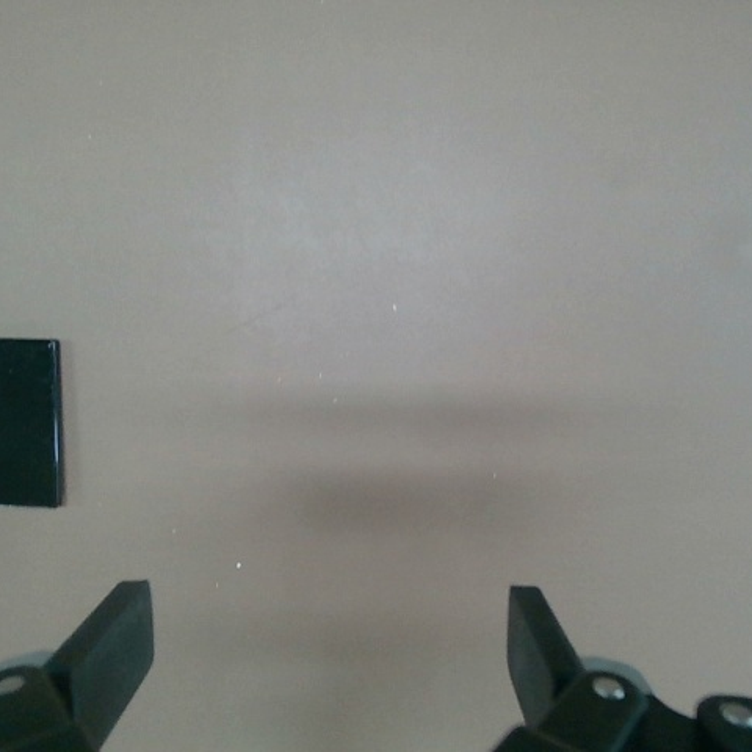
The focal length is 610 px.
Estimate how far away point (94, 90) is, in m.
0.524
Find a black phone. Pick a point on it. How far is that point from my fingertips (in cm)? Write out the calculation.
Where the fingertips would meet: pixel (336, 599), depth: about 16.4 cm
Black phone: pixel (19, 368), depth: about 54.8 cm
Forward = object depth - fingertip depth = 54.8 - 16.4 = 38.4 cm
Right of the fingertips: about -31.5 cm
Down from the fingertips: about -6.8 cm
Total distance = sqrt(forward^2 + right^2 + down^2) = sqrt(38.4^2 + (-31.5)^2 + (-6.8)^2) = 50.1 cm
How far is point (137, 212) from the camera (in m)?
0.537
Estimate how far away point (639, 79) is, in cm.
52.3
